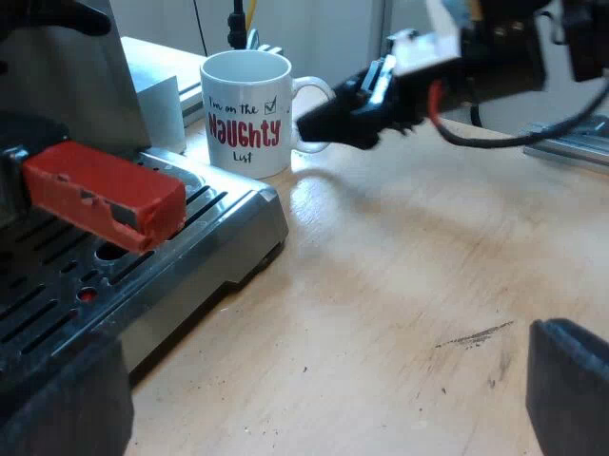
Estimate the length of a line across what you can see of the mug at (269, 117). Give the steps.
True size ≈ 11.4 cm
Opposite edges: (263, 52), (275, 173)
Apparent size = √((275 - 263)² + (173 - 52)²) = 122 px
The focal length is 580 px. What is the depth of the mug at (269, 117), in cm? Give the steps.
Depth = focal length × true size / apparent size = 580 × 11.4 / 122 = 54.2 cm
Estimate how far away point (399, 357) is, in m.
0.37
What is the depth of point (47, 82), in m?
0.37
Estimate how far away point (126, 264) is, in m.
0.35
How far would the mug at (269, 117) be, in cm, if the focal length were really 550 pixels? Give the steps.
Depth = focal length × true size / apparent size = 550 × 11.4 / 122 = 51.4 cm
